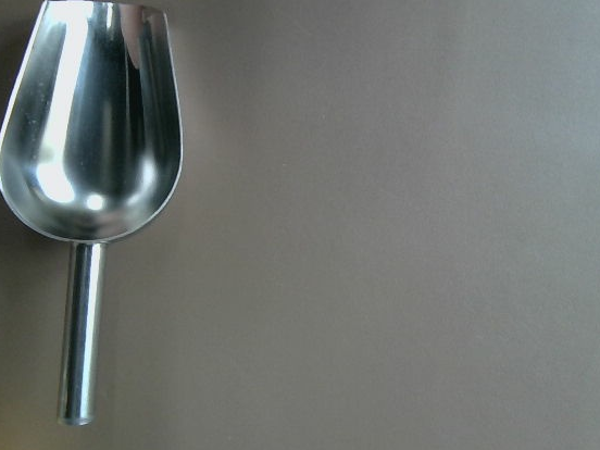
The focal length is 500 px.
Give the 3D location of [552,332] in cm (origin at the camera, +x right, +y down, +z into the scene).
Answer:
(17.1, 7.3, 34.6)

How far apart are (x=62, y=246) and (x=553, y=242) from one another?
319mm

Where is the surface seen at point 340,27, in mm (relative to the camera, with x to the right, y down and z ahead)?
(26, -125, 319)

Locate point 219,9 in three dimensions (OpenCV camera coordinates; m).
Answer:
(-0.050, -0.134, 0.311)

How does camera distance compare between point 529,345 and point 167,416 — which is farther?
point 529,345

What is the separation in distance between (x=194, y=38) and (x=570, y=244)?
0.28 meters

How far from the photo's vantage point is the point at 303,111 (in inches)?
12.58

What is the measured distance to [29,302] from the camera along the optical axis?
307 mm

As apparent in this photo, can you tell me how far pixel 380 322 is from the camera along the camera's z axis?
1.089 feet

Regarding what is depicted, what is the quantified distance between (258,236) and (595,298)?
0.23m

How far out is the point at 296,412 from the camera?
1.078 ft

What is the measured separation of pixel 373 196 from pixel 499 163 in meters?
0.09

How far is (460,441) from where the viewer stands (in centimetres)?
34.2

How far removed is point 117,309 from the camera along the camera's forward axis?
1.027 ft

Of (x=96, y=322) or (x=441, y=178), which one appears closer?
(x=96, y=322)

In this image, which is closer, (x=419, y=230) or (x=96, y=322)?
(x=96, y=322)

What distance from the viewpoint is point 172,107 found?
282 millimetres

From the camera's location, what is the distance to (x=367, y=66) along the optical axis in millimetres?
323

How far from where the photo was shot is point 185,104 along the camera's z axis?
311 millimetres

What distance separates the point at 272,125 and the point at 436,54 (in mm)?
116

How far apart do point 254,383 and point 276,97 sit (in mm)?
184

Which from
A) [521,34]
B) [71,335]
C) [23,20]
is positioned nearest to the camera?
[71,335]

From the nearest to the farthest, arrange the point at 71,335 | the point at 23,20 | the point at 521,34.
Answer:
1. the point at 71,335
2. the point at 23,20
3. the point at 521,34
